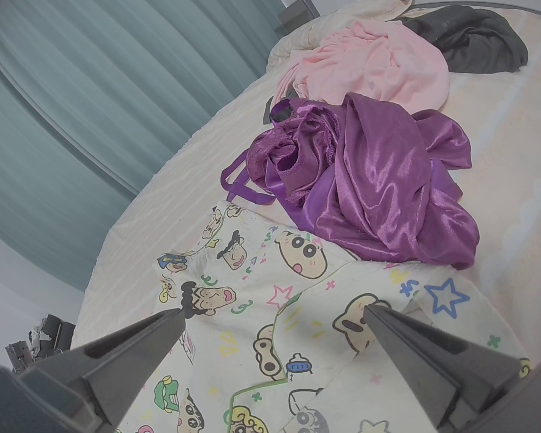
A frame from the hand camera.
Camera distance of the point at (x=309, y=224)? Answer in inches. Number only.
6.4
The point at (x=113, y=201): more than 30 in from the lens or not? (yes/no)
yes
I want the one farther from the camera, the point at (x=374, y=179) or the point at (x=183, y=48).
point at (x=183, y=48)
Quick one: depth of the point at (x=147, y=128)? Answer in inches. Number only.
43.9
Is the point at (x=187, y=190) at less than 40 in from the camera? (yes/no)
yes
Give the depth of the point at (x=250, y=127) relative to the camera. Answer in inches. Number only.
19.1
